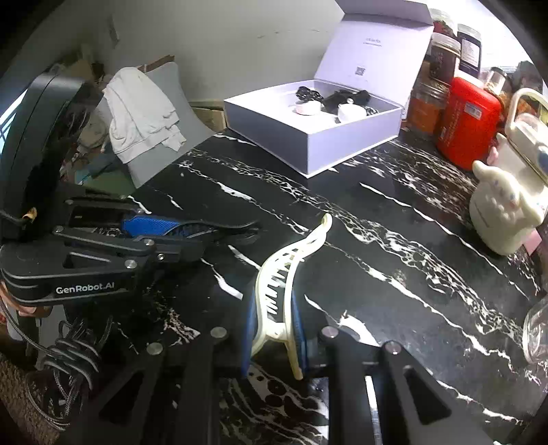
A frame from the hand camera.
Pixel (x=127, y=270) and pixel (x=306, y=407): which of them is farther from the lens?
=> Pixel (x=306, y=407)
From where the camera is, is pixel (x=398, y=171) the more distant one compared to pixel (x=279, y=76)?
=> No
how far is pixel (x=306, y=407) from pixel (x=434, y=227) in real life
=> 8.4 inches
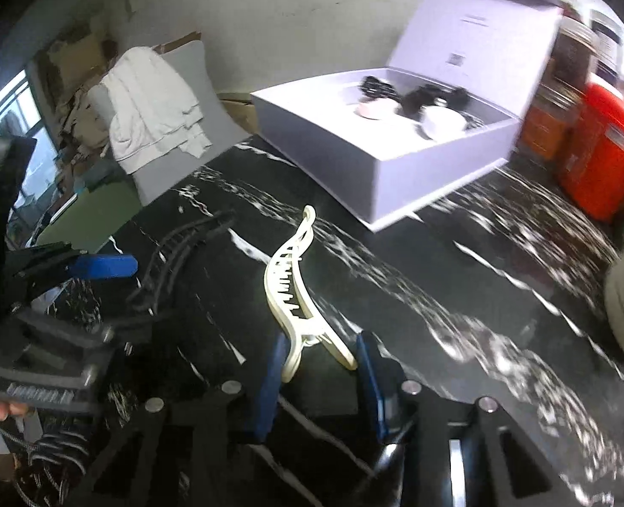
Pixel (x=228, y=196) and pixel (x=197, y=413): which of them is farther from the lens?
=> Pixel (x=228, y=196)
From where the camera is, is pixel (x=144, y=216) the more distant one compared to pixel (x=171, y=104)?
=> No
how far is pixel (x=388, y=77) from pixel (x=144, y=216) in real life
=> 15.5 inches
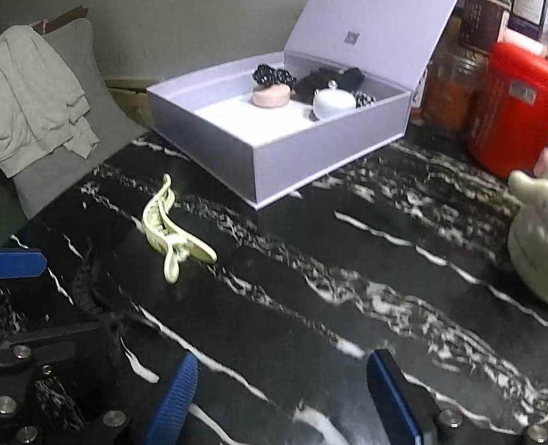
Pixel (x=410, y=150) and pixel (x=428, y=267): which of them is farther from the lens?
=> Pixel (x=410, y=150)
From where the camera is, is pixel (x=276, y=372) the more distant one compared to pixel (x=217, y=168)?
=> No
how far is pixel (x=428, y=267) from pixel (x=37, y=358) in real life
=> 9.6 inches
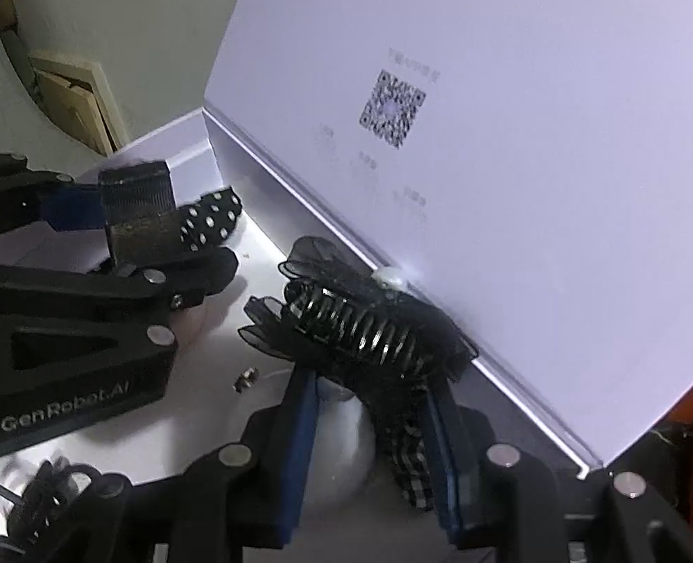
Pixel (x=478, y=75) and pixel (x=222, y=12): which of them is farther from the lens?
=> Pixel (x=222, y=12)
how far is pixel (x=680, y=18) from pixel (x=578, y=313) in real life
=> 3.0 inches
